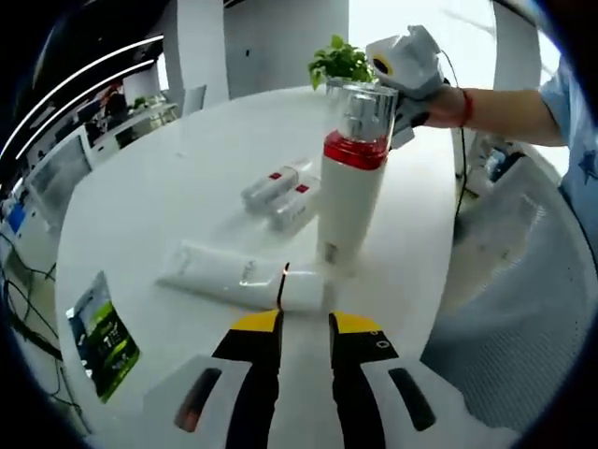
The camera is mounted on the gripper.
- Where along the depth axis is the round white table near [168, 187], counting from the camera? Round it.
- 12 inches
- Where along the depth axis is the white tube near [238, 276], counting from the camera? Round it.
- 6 inches
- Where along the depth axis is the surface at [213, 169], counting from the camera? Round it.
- 14 inches
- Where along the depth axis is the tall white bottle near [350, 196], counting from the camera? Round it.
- 5 inches
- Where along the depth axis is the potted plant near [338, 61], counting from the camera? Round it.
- 30 inches
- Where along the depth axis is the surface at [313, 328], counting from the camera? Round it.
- 6 inches
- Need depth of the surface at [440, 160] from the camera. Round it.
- 16 inches
